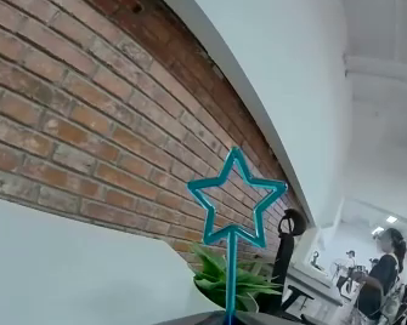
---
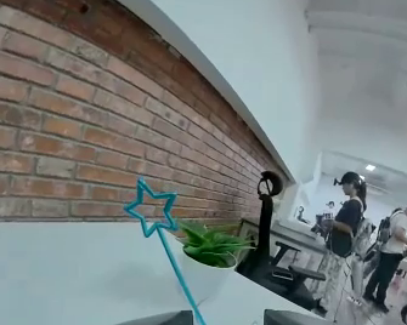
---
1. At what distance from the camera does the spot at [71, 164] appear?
52.6 centimetres.
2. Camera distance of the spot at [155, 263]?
40.8 centimetres.
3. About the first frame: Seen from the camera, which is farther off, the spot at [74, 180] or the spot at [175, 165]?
The spot at [175, 165].
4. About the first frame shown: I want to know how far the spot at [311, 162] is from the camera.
138.9 centimetres.
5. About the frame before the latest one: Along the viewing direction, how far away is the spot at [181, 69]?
66.3 centimetres.
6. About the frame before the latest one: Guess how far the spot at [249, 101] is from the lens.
80.6 centimetres.
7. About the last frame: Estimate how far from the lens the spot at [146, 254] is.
45.0 centimetres.
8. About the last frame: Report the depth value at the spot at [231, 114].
116.0 centimetres.
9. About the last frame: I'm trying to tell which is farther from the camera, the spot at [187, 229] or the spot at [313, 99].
The spot at [313, 99].
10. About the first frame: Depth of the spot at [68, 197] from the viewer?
47.3 centimetres.
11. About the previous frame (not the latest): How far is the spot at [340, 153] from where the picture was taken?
222.9 centimetres.
